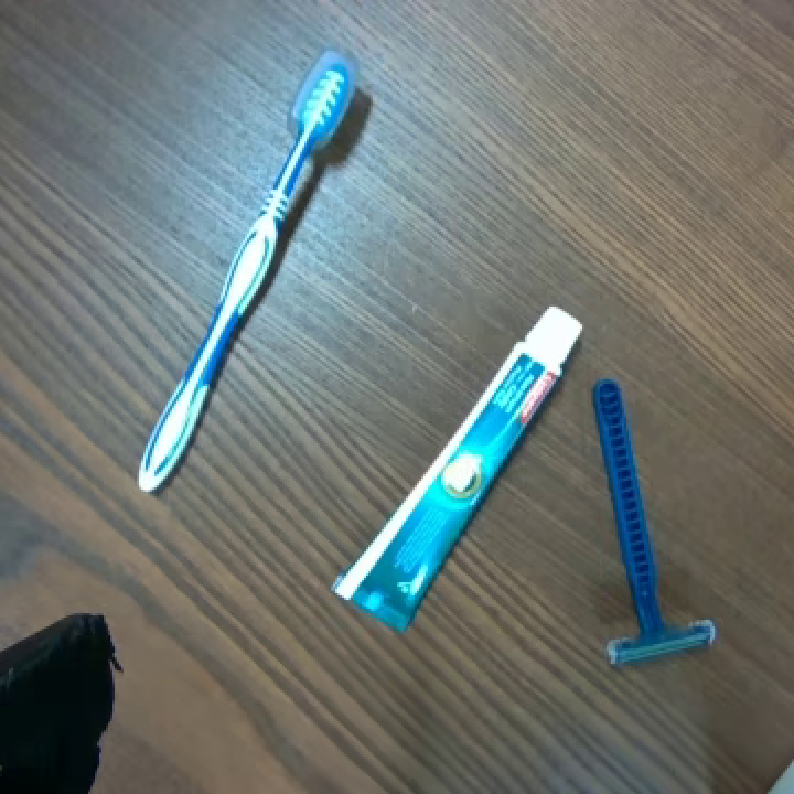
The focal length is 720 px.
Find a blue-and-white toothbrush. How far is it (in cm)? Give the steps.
Position in the image: (329, 87)
Endpoints: (145, 491), (343, 55)
Span in pixels = √((343 − 145)² + (491 − 55)²) = 479 px
Real span ≈ 18.9 cm
Distance from the camera = focal length × real span ÷ span in pixels = 720 × 18.9 ÷ 479 = 28.4 cm
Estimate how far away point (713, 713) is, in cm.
30.1
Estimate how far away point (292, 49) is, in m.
0.29
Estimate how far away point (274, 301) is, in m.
0.29
